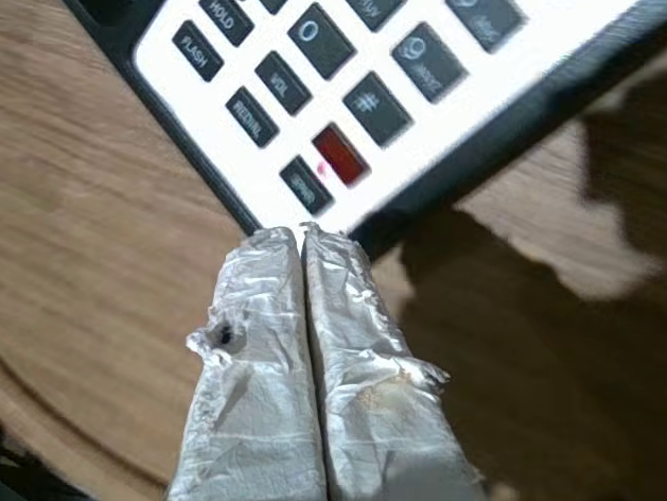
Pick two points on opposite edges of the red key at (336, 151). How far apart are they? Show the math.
Actual span ≈ 1.3 cm
Opposite edges: (321, 131), (358, 179)
Apparent span = √((358 − 321)² + (179 − 131)²) = 61 px
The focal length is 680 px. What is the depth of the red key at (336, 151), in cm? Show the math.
Distance = focal length × actual span ÷ apparent span = 680 × 1.3 ÷ 61 = 14.5 cm
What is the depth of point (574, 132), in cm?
16.2
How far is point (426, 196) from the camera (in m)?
0.14
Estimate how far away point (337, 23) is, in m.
0.14
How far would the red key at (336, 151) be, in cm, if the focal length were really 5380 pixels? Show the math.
Distance = focal length × actual span ÷ apparent span = 5380 × 1.3 ÷ 61 = 114.7 cm
